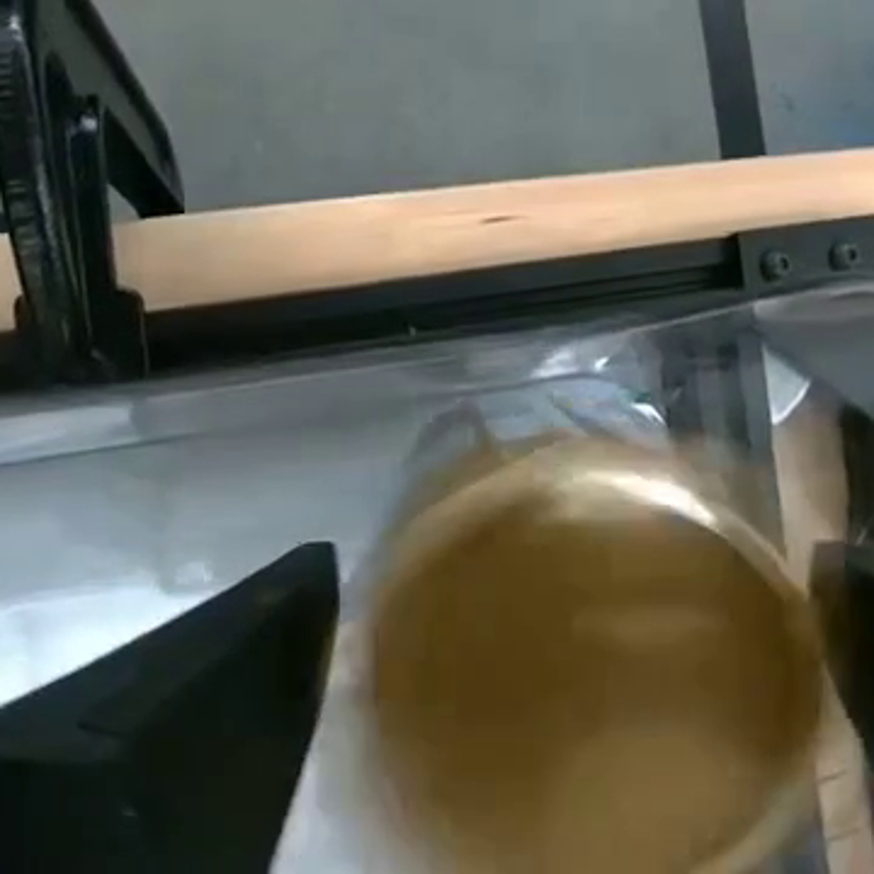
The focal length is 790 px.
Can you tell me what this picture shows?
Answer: A blurry, round golden-brown object sits between two black gripper fingers, with shiny clear plastic, a pale wooden strip and black frame parts behind it.
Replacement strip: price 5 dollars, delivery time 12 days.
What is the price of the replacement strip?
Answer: 5 dollars
to point at the point near (586, 637) how must the gripper move in left right and up down
Report lengths in millimetres.
Answer: 1 right / 8 down
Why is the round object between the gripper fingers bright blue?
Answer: It isn't blue; the round object is a golden brown colour.
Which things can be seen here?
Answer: There are two black gripper fingers, a blurry round golden-brown object, clear plastic, a pale wooden strip, and black frame parts with bolts.
